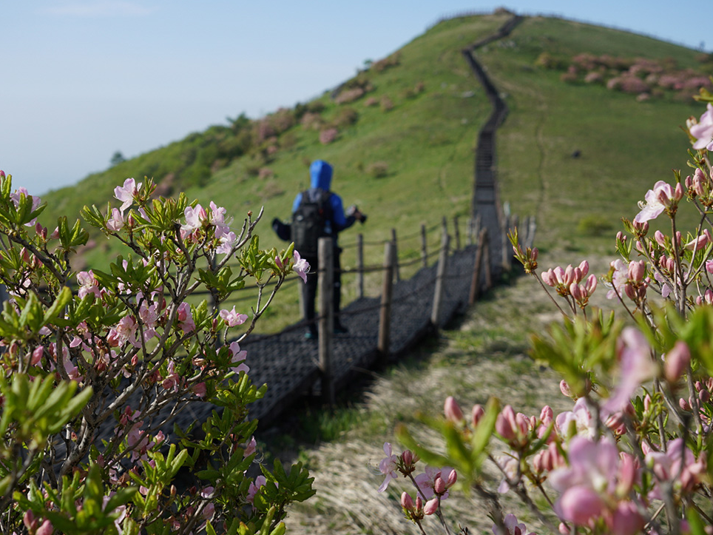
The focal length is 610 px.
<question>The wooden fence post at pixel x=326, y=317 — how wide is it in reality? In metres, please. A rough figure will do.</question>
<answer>0.1 m.</answer>
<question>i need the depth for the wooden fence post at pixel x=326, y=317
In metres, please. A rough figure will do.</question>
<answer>4.7 m.</answer>
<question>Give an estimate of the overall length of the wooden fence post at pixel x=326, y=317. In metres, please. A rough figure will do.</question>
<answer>1.3 m.</answer>
